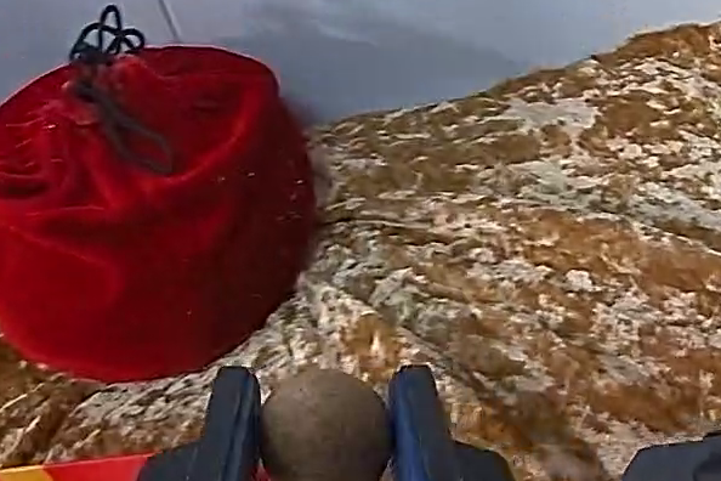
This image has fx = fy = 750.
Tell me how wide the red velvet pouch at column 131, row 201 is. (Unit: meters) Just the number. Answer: 0.169
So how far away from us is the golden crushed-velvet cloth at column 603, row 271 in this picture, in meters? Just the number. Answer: 0.292
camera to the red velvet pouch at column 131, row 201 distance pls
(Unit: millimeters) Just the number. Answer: 286
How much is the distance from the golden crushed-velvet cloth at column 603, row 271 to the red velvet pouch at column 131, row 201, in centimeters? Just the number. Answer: 19.3
